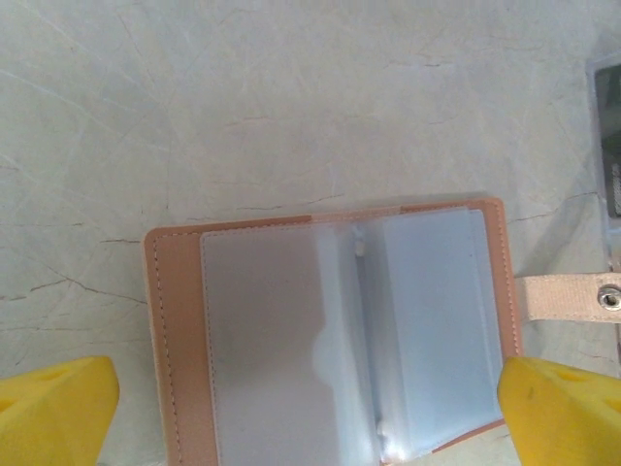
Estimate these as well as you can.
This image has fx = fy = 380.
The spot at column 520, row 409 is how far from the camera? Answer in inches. The depth is 3.3 inches.
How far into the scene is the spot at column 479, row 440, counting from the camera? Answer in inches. The spot at column 479, row 440 sits about 6.9 inches away.
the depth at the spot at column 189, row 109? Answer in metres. About 0.135 metres.
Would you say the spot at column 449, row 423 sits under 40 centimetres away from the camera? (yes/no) yes
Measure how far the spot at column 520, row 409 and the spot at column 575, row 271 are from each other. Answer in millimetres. Estimated: 157 millimetres.
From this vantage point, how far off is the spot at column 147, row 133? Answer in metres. Its depth is about 0.129 metres.
